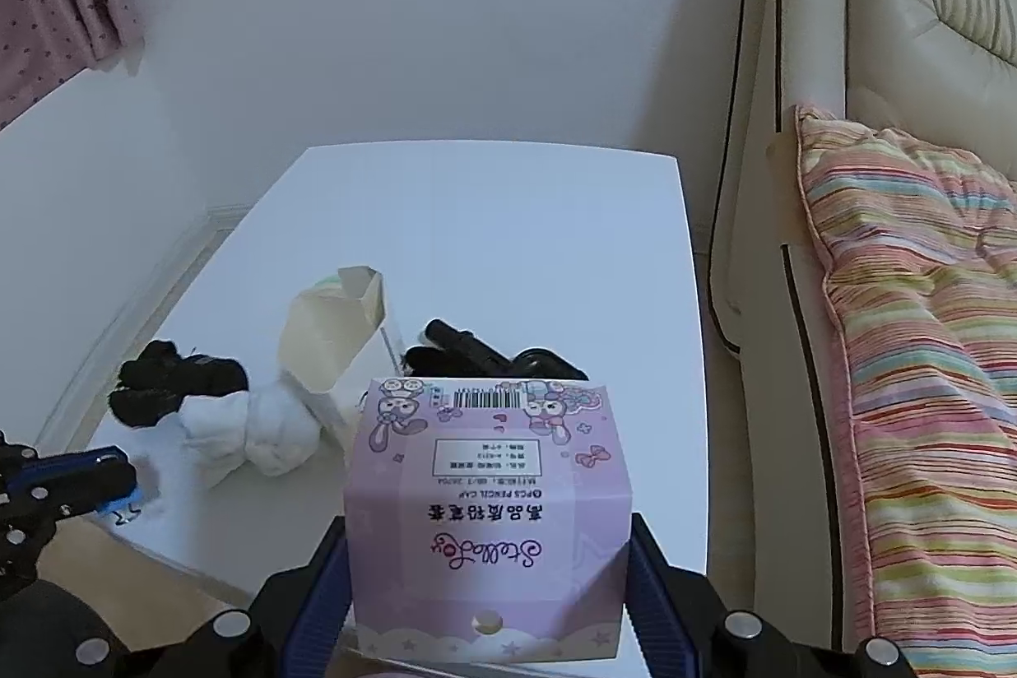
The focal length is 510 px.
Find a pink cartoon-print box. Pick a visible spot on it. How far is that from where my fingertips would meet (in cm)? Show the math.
Where the fingertips would meet: at (487, 540), depth ≈ 12.9 cm
Pink cartoon-print box: at (489, 504), depth ≈ 10.5 cm
Ahead = object depth - fingertip depth = 10.5 - 12.9 = -2.4 cm
Right of the fingertips ≈ 0.0 cm
Down from the fingertips ≈ -1.5 cm
Straight-line distance = √(ahead² + right² + down²) = √((-2.4)² + 0.0² + (-1.5)²) = 2.8 cm
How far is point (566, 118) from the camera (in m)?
0.859
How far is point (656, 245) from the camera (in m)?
0.304
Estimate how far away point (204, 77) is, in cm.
87.1
